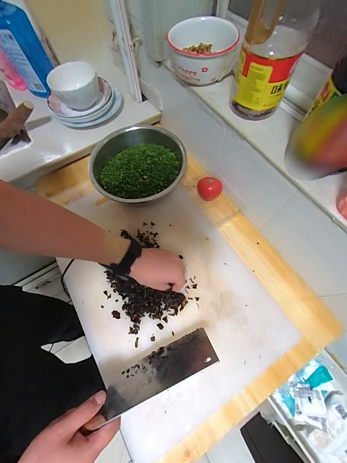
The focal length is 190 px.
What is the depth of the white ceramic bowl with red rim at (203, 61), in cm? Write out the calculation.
Opposite edges: (167, 44), (239, 44)
True size ≈ 15.9 cm
Apparent size = 239 - 167 = 72 px
Distance from the camera = focal length × true size / apparent size = 190 × 15.9 / 72 = 42.0 cm
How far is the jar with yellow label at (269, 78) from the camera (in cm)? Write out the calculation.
Opposite edges: (285, 25), (242, 118)
True size ≈ 18.2 cm
Apparent size = √((285 - 242)² + (118 - 25)²) = 102 px
Distance from the camera = focal length × true size / apparent size = 190 × 18.2 / 102 = 33.9 cm
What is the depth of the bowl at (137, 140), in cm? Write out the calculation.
Opposite edges: (87, 165), (186, 165)
True size ≈ 27.7 cm
Apparent size = 186 - 87 = 99 px
Distance from the camera = focal length × true size / apparent size = 190 × 27.7 / 99 = 53.2 cm
